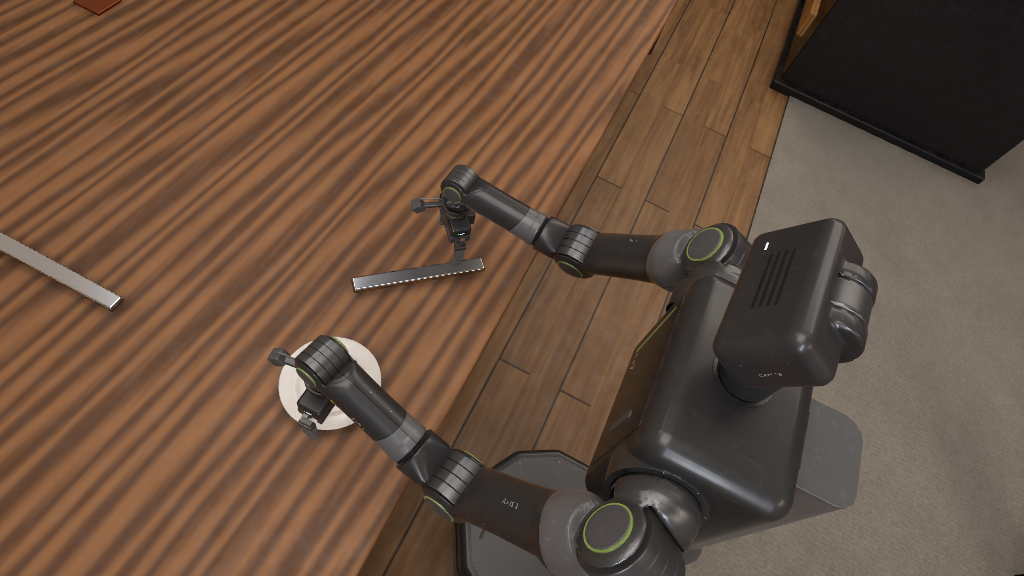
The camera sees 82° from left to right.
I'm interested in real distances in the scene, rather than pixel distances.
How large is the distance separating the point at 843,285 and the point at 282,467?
3.592ft

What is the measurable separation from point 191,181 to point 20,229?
1.233 feet

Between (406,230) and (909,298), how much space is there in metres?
2.526

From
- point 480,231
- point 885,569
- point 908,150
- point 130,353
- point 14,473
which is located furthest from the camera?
point 908,150

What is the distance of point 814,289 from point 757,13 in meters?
4.004

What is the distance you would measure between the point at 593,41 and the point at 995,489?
7.864 feet

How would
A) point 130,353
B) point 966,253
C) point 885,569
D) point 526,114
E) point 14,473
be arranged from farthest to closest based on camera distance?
point 966,253
point 885,569
point 526,114
point 130,353
point 14,473

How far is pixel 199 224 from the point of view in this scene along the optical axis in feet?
4.795

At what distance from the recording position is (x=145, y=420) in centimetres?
121.2

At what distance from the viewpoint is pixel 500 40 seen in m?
2.042

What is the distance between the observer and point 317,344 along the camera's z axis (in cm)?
90.6

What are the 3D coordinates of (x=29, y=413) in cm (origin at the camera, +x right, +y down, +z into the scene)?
(-96.6, 25.1, 117.7)

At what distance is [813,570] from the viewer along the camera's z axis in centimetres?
207.0

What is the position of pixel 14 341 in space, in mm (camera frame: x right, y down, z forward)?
(-1049, 113, 1240)

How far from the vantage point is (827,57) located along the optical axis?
10.604 feet

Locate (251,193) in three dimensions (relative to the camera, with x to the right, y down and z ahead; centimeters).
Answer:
(-68.0, -24.7, 153.6)

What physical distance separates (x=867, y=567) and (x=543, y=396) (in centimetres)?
130.7

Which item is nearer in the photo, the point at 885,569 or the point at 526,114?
the point at 526,114

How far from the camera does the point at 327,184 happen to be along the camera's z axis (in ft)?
5.239

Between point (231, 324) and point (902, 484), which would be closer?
point (231, 324)

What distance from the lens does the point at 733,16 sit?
3787 mm

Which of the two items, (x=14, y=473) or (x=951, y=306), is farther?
(x=951, y=306)

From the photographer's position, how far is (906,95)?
3207 mm
